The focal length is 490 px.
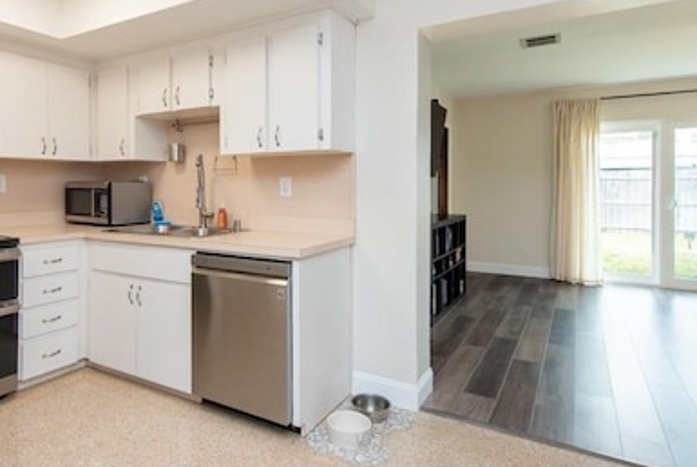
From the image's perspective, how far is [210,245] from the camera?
249cm

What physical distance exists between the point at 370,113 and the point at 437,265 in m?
2.24

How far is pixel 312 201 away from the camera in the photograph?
2.99 metres

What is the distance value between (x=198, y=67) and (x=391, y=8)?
123 centimetres

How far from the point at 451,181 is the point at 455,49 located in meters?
2.84

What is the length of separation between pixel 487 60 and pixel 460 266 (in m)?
2.19

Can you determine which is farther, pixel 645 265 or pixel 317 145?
pixel 645 265

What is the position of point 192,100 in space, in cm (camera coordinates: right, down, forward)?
(-101, -86, 293)

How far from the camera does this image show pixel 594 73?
5519mm

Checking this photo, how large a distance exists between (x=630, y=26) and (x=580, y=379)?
263 centimetres

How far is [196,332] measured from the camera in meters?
2.55

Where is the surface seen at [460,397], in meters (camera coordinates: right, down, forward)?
(0.61, 0.92, 3.02)

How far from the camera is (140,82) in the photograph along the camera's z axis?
3.11 meters

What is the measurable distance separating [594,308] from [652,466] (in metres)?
2.95

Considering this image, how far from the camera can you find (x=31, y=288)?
2.61 m

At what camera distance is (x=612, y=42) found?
4361mm

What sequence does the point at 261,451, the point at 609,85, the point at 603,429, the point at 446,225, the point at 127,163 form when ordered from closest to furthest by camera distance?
the point at 261,451 → the point at 603,429 → the point at 127,163 → the point at 446,225 → the point at 609,85

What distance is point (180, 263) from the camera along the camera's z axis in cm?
257

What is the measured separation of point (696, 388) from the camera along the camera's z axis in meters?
3.36

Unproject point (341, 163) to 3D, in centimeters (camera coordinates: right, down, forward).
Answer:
(-6, -42, 287)

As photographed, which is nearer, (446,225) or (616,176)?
(446,225)

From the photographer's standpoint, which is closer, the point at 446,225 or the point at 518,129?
the point at 446,225

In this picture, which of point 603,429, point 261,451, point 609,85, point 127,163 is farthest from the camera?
point 609,85
